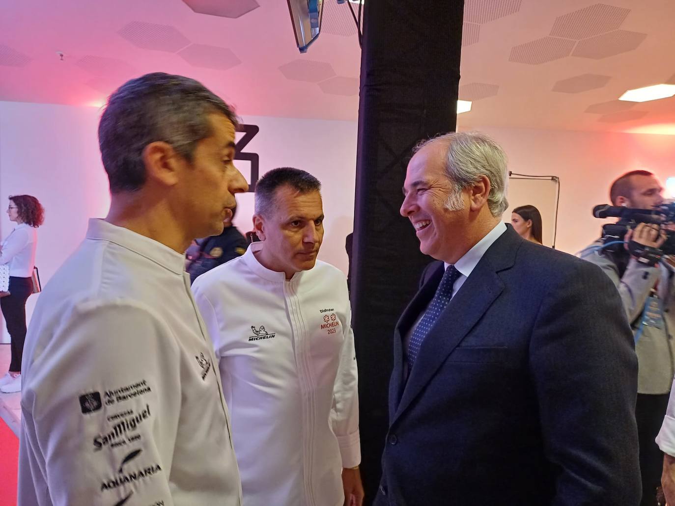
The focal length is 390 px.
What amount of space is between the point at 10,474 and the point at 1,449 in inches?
15.9

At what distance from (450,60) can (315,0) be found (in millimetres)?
654

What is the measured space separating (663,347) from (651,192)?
31.9 inches

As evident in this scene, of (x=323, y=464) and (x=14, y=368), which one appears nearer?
(x=323, y=464)

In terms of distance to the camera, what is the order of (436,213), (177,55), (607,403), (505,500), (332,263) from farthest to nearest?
(332,263), (177,55), (436,213), (505,500), (607,403)

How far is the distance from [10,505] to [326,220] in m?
4.19

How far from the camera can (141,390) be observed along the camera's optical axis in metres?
0.58

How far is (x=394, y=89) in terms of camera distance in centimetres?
144

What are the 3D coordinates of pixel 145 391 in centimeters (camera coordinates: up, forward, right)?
(-21, 58, -29)

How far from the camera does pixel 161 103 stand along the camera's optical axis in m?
0.70

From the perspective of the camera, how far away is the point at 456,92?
1506mm

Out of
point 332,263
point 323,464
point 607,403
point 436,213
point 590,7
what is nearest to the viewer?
point 607,403

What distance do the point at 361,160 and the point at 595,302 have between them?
96cm

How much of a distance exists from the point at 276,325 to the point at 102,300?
79 cm

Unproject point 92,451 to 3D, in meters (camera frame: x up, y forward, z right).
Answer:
(-0.28, 0.54, -0.34)

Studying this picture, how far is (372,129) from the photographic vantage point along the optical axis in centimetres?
147

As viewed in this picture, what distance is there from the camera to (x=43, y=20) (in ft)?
10.2

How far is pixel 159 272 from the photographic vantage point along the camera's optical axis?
702mm

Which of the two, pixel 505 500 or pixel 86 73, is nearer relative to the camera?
pixel 505 500

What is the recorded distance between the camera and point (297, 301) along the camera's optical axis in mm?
1387

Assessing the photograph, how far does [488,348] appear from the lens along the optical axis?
879mm

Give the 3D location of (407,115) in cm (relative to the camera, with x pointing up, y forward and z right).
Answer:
(52, 146, 26)

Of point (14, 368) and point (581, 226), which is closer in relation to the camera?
point (14, 368)
